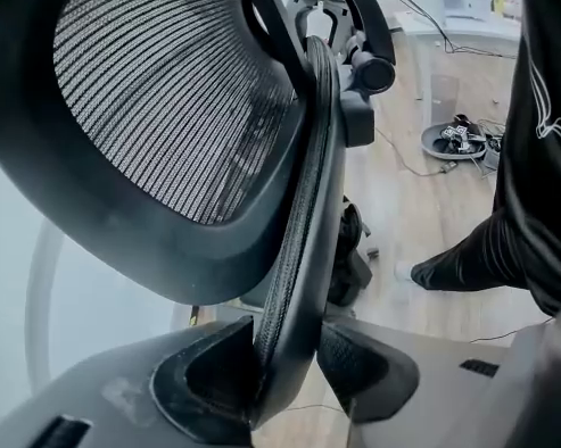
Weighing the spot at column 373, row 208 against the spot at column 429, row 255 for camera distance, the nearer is the spot at column 429, row 255.
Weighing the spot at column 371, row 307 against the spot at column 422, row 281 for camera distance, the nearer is the spot at column 422, row 281.
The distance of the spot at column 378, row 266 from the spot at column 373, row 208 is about 37.3cm.
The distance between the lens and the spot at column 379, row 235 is 94.9cm.
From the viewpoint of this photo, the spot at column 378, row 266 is 88.9cm away.
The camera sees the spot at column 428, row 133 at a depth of 89.1cm.
